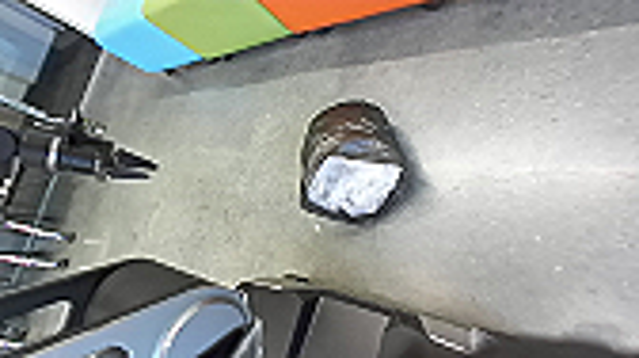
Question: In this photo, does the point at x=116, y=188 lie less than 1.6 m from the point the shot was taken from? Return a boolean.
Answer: false

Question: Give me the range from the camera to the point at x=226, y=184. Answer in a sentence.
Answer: The point at x=226, y=184 appears at a camera distance of 1.44 m.

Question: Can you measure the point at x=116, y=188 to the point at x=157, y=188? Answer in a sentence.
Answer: The vector from the point at x=116, y=188 to the point at x=157, y=188 has a length of 0.48 m.

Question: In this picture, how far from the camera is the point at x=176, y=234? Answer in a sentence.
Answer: The distance from the camera to the point at x=176, y=234 is 1.54 m.

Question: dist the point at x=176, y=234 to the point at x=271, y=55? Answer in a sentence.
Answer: The point at x=271, y=55 lies at a distance from the point at x=176, y=234 of about 0.91 m.

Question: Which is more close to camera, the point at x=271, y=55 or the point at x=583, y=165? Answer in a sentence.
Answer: Of the point at x=271, y=55 and the point at x=583, y=165, the camera is closer to the point at x=583, y=165.

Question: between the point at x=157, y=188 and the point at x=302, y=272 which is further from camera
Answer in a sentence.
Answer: Out of the point at x=157, y=188 and the point at x=302, y=272, the one further from the camera is the point at x=157, y=188.

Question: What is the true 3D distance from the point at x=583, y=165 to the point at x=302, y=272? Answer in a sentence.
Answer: Between the point at x=583, y=165 and the point at x=302, y=272, the distance is 0.78 m.

